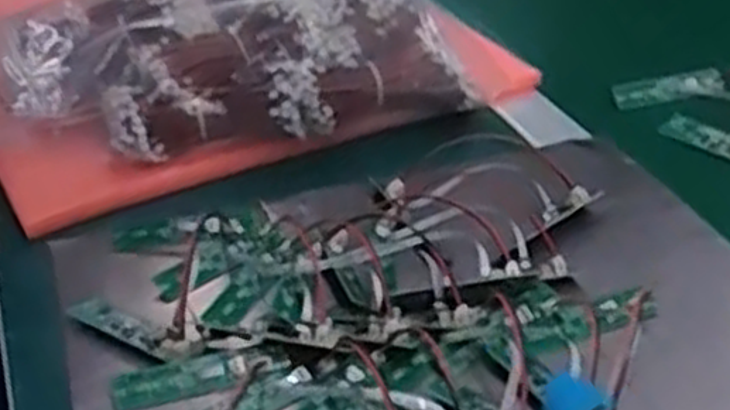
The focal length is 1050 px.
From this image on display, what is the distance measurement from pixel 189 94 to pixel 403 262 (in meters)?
0.179

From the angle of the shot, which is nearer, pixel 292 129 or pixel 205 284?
pixel 205 284

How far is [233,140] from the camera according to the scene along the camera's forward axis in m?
0.660

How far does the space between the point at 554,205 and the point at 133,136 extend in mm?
255

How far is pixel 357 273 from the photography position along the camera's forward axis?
0.549m

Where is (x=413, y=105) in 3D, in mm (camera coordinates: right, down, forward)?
(31, -66, 693)

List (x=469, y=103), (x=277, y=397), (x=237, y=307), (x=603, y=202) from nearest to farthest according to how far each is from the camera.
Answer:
1. (x=277, y=397)
2. (x=237, y=307)
3. (x=603, y=202)
4. (x=469, y=103)

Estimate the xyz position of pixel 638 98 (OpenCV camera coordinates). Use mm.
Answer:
(191, -75, 750)

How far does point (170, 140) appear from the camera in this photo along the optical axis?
2.119 ft

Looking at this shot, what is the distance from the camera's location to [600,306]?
546 millimetres

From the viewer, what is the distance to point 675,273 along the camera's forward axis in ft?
1.901

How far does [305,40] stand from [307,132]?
58 millimetres

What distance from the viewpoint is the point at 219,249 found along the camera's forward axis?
574 mm

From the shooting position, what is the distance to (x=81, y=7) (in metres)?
0.694

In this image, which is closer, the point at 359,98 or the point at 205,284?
the point at 205,284

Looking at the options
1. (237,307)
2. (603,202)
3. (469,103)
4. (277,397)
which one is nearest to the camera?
(277,397)

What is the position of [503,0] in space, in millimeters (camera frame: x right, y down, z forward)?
(171, -254, 1316)

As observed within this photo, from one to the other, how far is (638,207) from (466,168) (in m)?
0.102

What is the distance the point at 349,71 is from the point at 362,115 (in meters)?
0.030

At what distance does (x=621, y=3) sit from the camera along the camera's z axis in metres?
1.278

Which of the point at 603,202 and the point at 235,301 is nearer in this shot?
the point at 235,301

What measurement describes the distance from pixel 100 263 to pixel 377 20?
0.851 ft

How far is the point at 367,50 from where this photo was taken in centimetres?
69.4
